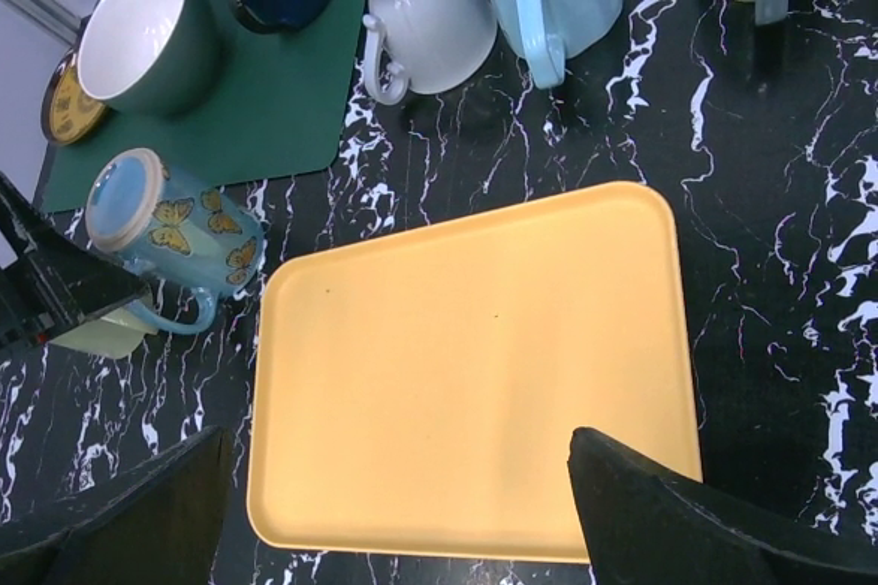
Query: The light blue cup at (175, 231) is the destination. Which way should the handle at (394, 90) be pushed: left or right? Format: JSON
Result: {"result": "left"}
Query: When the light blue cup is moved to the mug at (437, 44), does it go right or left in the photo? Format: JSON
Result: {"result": "right"}
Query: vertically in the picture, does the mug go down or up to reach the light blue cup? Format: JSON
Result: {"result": "down"}
